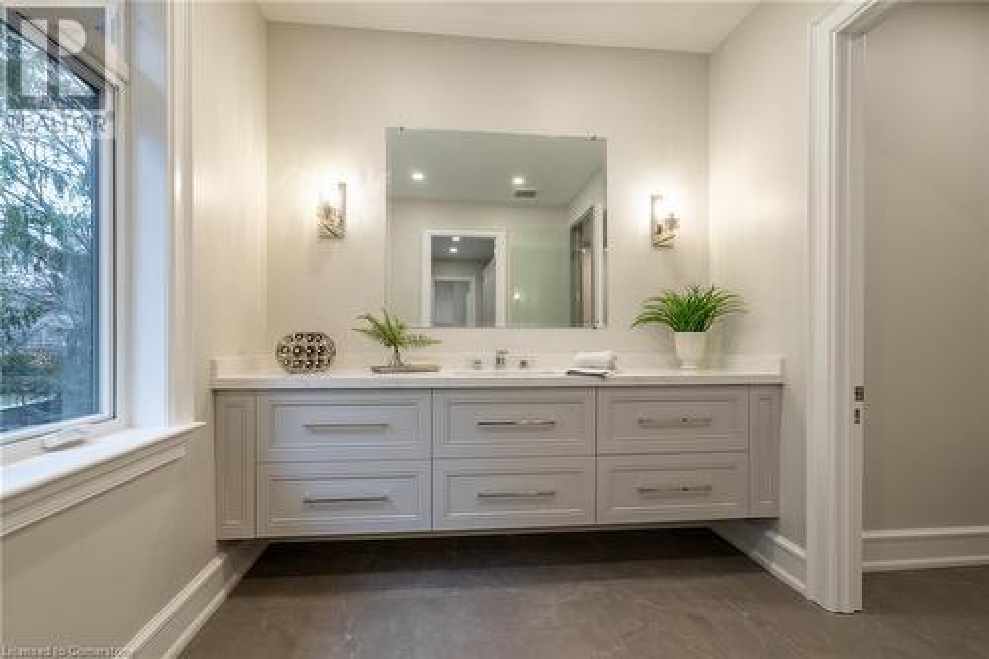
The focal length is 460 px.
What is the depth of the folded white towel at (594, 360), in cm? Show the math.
Opposite edges: (573, 358), (616, 361)
Physical size ≈ 19.8 cm
Size in pixels = √((616 − 573)² + (361 − 358)²) = 43 px
Depth = focal length × physical size ÷ size in pixels = 460 × 19.8 ÷ 43 = 211.8 cm
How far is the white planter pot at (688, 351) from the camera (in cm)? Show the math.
Opposite edges: (691, 332), (691, 369)
Physical size ≈ 18.7 cm
Size in pixels = 369 − 332 = 37 px
Depth = focal length × physical size ÷ size in pixels = 460 × 18.7 ÷ 37 = 232.5 cm
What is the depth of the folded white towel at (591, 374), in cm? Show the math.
Opposite edges: (565, 370), (611, 374)
Physical size ≈ 19.5 cm
Size in pixels = √((611 − 565)² + (374 − 370)²) = 46 px
Depth = focal length × physical size ÷ size in pixels = 460 × 19.5 ÷ 46 = 195.0 cm
